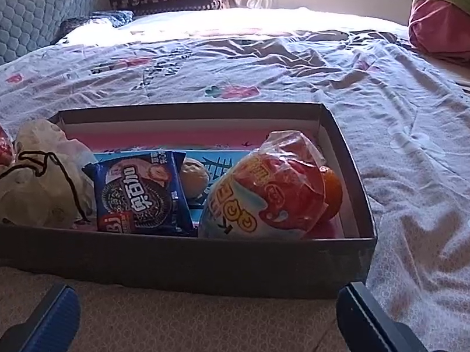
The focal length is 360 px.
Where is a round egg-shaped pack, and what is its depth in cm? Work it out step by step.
Position in the image: (270, 192)
Edges: (214, 183), (324, 185)
Apparent size = sqrt((324 - 214)^2 + (185 - 183)^2) = 110 px
True size ≈ 5.3 cm
Distance from the camera = focal length * true size / apparent size = 360 * 5.3 / 110 = 17.3 cm
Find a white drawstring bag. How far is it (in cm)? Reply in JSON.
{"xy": [34, 184], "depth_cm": 19.0}
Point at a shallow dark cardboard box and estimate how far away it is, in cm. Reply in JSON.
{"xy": [156, 259], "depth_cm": 17.7}
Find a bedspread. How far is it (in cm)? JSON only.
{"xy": [448, 248], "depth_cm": 19.7}
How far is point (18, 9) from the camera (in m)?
0.99
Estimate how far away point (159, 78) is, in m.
0.55
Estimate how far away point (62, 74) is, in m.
0.61
